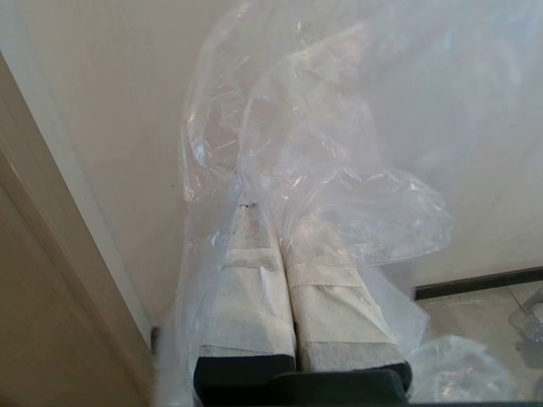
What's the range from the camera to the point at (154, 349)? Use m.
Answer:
The distance from the camera to the point at (154, 349) is 0.781 meters.
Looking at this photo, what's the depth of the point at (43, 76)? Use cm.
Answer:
The camera is separated from the point at (43, 76) by 38.7 centimeters.
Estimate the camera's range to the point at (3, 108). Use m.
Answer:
Looking through the camera, the point at (3, 108) is about 0.291 meters away.
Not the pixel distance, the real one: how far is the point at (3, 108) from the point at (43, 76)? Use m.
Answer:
The distance from the point at (3, 108) to the point at (43, 76) is 0.115 meters.
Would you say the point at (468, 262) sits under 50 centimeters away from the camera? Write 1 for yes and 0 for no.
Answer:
0
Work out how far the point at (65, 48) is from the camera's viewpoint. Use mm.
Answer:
The camera sees the point at (65, 48) at a depth of 375 millimeters.
